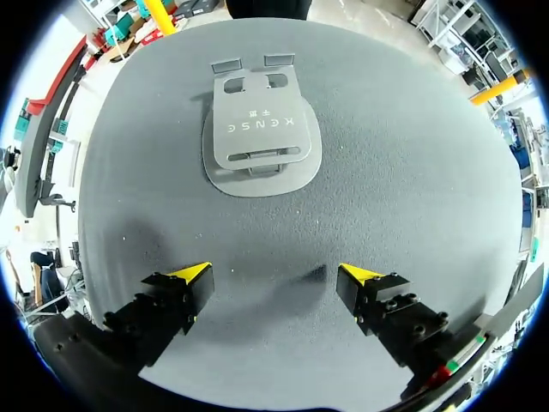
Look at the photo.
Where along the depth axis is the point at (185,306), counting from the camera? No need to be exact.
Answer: About 7 centimetres.
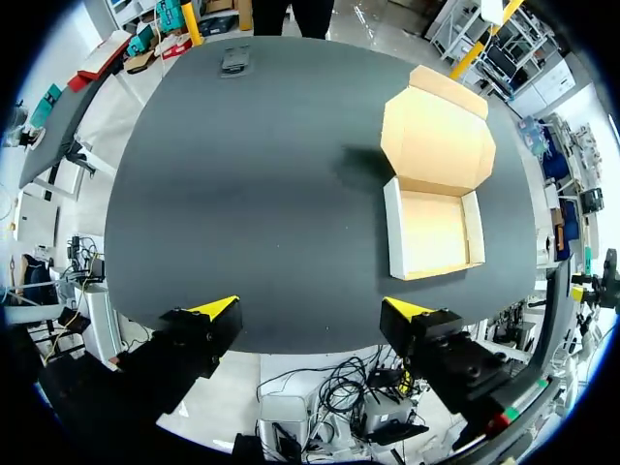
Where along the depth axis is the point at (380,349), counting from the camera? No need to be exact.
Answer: About 90 centimetres.
